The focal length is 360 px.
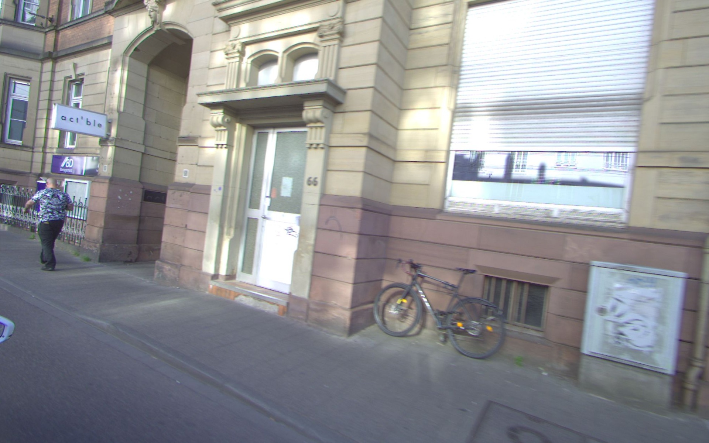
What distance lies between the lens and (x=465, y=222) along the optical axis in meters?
5.16

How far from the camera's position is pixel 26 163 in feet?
40.1

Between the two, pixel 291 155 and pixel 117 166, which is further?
pixel 117 166

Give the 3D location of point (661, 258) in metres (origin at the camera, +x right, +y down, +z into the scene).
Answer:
(3.27, 0.28, 3.91)

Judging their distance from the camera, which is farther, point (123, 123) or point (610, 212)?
point (123, 123)

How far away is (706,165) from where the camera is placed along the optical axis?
3809 millimetres

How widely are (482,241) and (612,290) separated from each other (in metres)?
1.51

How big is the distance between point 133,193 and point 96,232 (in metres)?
1.14

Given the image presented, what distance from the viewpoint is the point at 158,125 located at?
903cm

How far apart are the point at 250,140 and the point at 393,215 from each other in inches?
110

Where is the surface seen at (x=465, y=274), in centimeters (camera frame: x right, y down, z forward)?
(147, 56, 492)

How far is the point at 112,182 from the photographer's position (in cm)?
815

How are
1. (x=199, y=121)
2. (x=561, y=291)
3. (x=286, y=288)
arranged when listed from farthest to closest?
1. (x=199, y=121)
2. (x=286, y=288)
3. (x=561, y=291)

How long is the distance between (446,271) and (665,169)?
2.67 meters

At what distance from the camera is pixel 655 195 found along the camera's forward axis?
4.02 m

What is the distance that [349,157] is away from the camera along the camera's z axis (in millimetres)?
4956

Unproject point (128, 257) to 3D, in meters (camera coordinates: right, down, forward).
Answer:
(-5.34, 0.58, 8.55)

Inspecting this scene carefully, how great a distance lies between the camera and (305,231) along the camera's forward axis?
5.15 metres

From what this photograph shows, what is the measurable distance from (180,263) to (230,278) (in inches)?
41.8

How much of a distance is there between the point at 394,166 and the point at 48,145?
12.5 meters

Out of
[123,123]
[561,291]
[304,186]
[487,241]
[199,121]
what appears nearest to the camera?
[561,291]

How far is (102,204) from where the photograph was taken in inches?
317
